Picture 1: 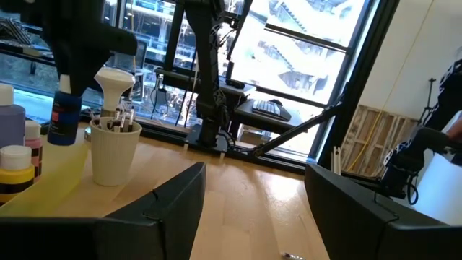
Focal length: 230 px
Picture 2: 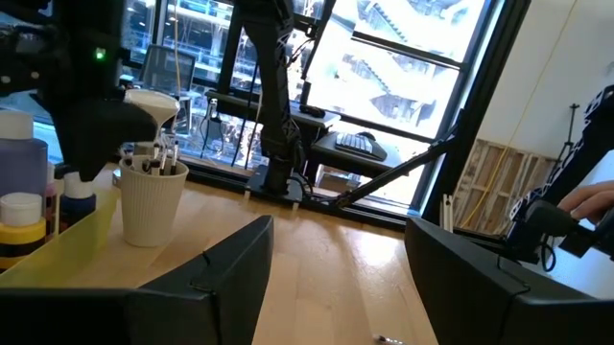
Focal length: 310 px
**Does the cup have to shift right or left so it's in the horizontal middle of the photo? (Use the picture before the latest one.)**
right

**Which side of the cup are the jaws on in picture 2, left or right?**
right

